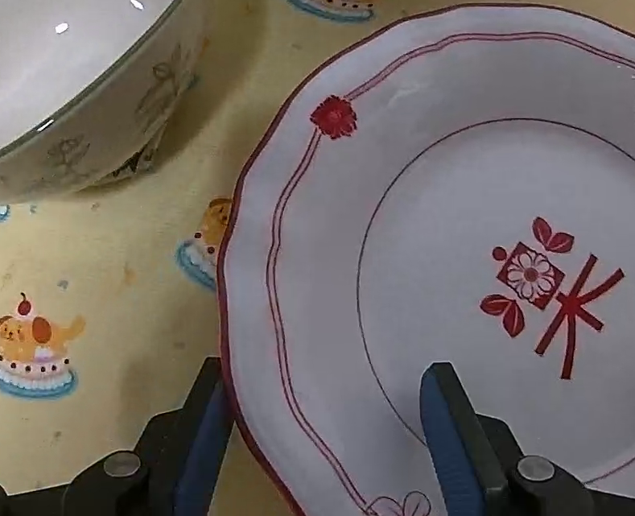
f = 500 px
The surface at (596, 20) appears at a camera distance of 128 mm.
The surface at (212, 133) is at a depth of 165 mm.
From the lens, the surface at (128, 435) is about 135 mm away.
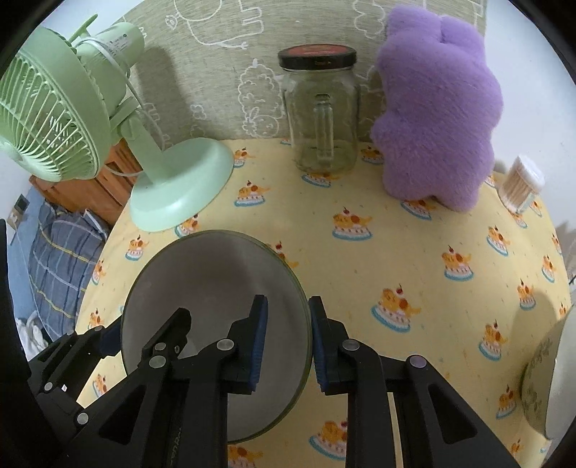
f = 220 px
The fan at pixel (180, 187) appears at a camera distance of 243 mm.
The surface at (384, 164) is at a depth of 198 mm.
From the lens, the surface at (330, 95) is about 150 mm away.
